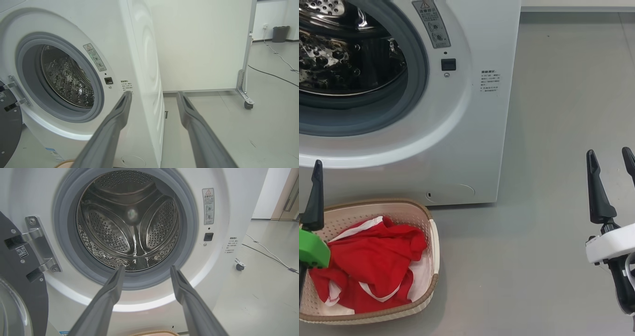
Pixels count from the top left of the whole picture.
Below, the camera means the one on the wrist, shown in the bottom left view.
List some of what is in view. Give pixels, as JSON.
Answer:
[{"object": "steel drum", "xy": [131, 221]}]

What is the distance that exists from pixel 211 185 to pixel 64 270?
38.7 centimetres

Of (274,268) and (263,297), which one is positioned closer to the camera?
(263,297)

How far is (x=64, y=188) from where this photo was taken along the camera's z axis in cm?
19.9

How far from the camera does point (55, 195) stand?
204 millimetres

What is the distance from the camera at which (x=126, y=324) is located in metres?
0.38

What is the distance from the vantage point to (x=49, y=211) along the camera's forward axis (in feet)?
0.70

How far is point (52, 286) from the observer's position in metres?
0.29

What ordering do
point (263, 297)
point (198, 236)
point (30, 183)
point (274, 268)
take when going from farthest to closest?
point (274, 268) → point (263, 297) → point (198, 236) → point (30, 183)

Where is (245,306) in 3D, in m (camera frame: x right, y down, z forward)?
(0.549, 0.286, 0.637)

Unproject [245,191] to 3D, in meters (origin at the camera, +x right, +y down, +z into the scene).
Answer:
(0.197, -0.137, 0.226)

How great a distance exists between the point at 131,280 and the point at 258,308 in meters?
0.76

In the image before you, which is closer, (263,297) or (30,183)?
(30,183)

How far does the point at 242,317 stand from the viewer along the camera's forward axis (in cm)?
58.5

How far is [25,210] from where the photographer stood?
0.20 m

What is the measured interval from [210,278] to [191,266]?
7.8 cm

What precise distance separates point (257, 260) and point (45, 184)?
148.6cm

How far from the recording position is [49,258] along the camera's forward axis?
255 millimetres
